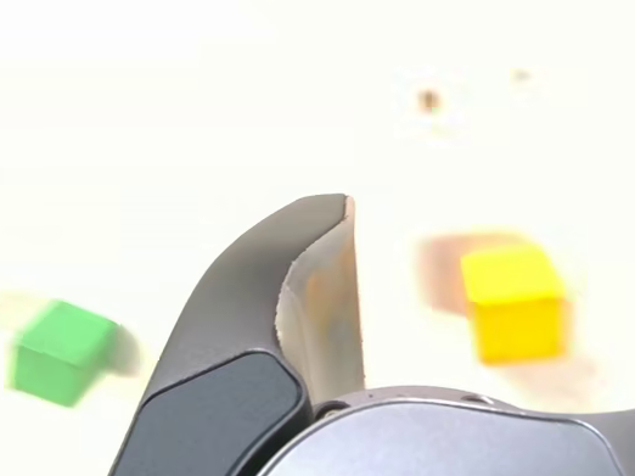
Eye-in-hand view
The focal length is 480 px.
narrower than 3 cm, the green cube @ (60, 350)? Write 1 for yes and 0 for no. 0
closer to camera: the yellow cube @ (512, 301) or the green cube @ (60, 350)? the yellow cube
